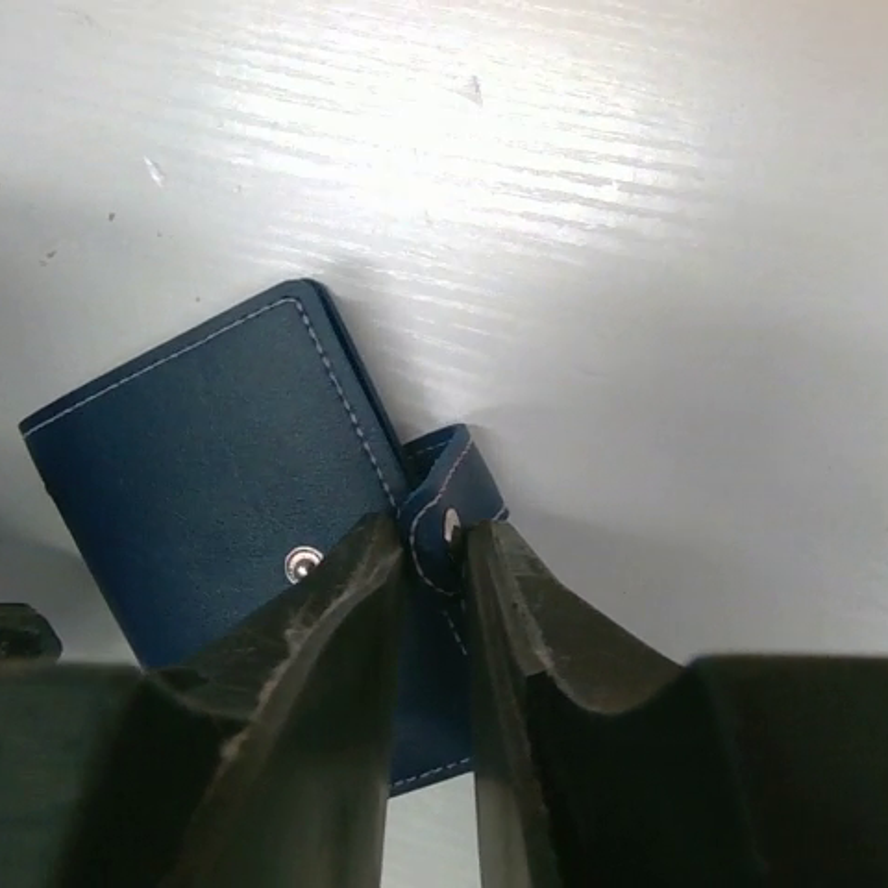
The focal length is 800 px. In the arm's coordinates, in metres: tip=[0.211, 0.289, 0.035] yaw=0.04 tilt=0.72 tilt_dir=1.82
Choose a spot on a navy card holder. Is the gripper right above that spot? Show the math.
Navy card holder: at (221, 454)
Going straight down, the gripper lands at: (433, 538)
Offset right in the image ≈ -0.046 m
Offset up in the image ≈ 0.013 m
Image right, in the arm's axes = (cos(yaw), sin(yaw)) = (cos(0.04), sin(0.04)) = (0.999, 0.040)
Image up, in the arm's axes = (-sin(yaw), cos(yaw)) = (-0.040, 0.999)
Move = offset right × image right + offset up × image up = -0.046 × (0.999, 0.040) + 0.013 × (-0.040, 0.999) = (-0.046, 0.011) m
New position = tip + move = (0.211, 0.289) + (-0.046, 0.011) = (0.165, 0.300) m
Distance to move = √((-0.046)² + 0.011²) = 0.047 m
Lined up (within 0.02 m)? 0.047 ≥ 0.02, so no
